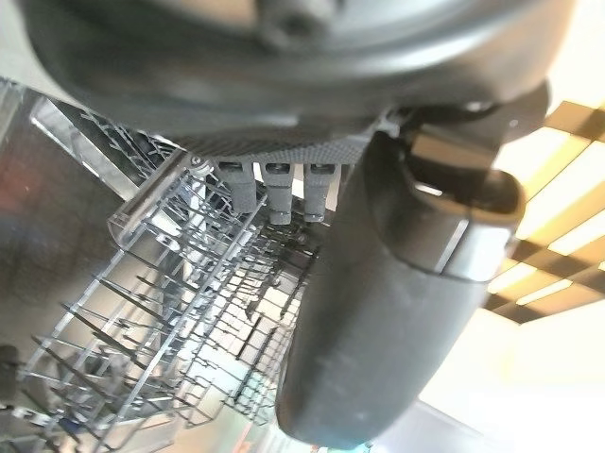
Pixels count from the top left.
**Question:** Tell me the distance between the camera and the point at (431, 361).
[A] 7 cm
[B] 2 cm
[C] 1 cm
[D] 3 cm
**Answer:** A

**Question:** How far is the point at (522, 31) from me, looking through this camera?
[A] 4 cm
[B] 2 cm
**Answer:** A

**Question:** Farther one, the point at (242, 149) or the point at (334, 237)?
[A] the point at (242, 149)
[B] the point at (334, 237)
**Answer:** A

